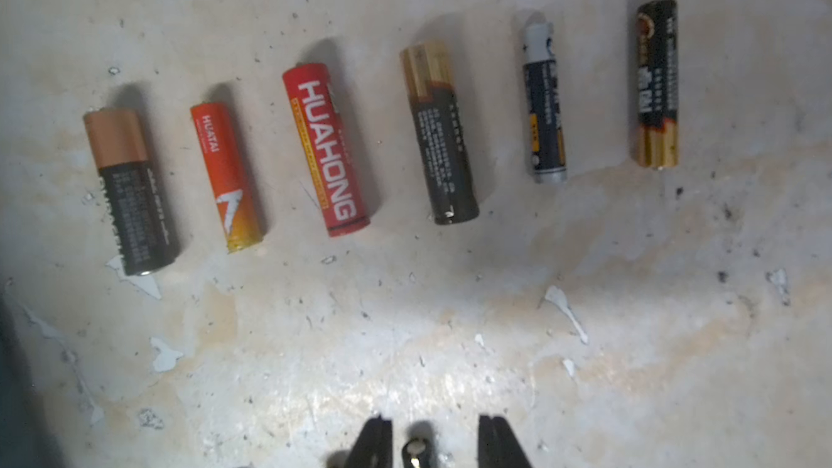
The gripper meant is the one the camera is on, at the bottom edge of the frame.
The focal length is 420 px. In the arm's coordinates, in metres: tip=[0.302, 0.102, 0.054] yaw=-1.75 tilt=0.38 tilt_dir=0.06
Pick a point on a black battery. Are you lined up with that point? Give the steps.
Black battery: pixel (426, 59)
Spot straight below the gripper: (443, 356)
Error right in the image: about -0.004 m
Error up in the image: about 0.086 m
Image right, in the arm's axes = (cos(yaw), sin(yaw)) = (cos(-1.75), sin(-1.75)) = (-0.178, -0.984)
Image up, in the arm's axes = (-sin(yaw), cos(yaw)) = (0.984, -0.178)
Move = error right * image right + error up * image up = -0.004 * (-0.178, -0.984) + 0.086 * (0.984, -0.178) = (0.085, -0.011) m
Goal = tip + move = (0.302, 0.102) + (0.085, -0.011) = (0.387, 0.091) m
Length of the move = sqrt(0.085^2 + (-0.011)^2) = 0.086 m
Lined up (within 0.02 m)? 0.086 >= 0.02, so no
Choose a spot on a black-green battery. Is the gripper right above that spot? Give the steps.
Black-green battery: pixel (418, 449)
Spot straight below the gripper: (443, 356)
Error right in the image: about -0.008 m
Error up in the image: about -0.028 m
Image right, in the arm's axes = (cos(yaw), sin(yaw)) = (cos(-1.75), sin(-1.75)) = (-0.178, -0.984)
Image up, in the arm's axes = (-sin(yaw), cos(yaw)) = (0.984, -0.178)
Move = error right * image right + error up * image up = -0.008 * (-0.178, -0.984) + (-0.028) * (0.984, -0.178) = (-0.026, 0.013) m
Goal = tip + move = (0.302, 0.102) + (-0.026, 0.013) = (0.276, 0.115) m
Length of the move = sqrt((-0.026)^2 + 0.013^2) = 0.029 m
Lined up (within 0.02 m)? 0.029 >= 0.02, so no
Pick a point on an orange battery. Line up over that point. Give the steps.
Orange battery: pixel (213, 122)
Spot straight below the gripper: (443, 356)
Error right in the image: about -0.070 m
Error up in the image: about 0.071 m
Image right, in the arm's axes = (cos(yaw), sin(yaw)) = (cos(-1.75), sin(-1.75)) = (-0.178, -0.984)
Image up, in the arm's axes = (-sin(yaw), cos(yaw)) = (0.984, -0.178)
Move = error right * image right + error up * image up = -0.070 * (-0.178, -0.984) + 0.071 * (0.984, -0.178) = (0.082, 0.056) m
Goal = tip + move = (0.302, 0.102) + (0.082, 0.056) = (0.384, 0.158) m
Length of the move = sqrt(0.082^2 + 0.056^2) = 0.099 m
Already lined up (within 0.02 m)? 0.099 >= 0.02, so no
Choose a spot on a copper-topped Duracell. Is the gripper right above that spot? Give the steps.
Copper-topped Duracell: pixel (112, 124)
Spot straight below the gripper: (443, 356)
Error right in the image: about -0.100 m
Error up in the image: about 0.069 m
Image right, in the arm's axes = (cos(yaw), sin(yaw)) = (cos(-1.75), sin(-1.75)) = (-0.178, -0.984)
Image up, in the arm's axes = (-sin(yaw), cos(yaw)) = (0.984, -0.178)
Move = error right * image right + error up * image up = -0.100 * (-0.178, -0.984) + 0.069 * (0.984, -0.178) = (0.086, 0.086) m
Goal = tip + move = (0.302, 0.102) + (0.086, 0.086) = (0.388, 0.188) m
Length of the move = sqrt(0.086^2 + 0.086^2) = 0.122 m
Lined up (within 0.02 m)? 0.122 >= 0.02, so no
